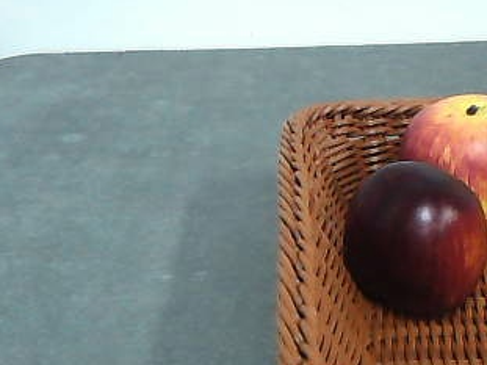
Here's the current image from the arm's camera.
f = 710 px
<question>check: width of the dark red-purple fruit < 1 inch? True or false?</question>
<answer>false</answer>
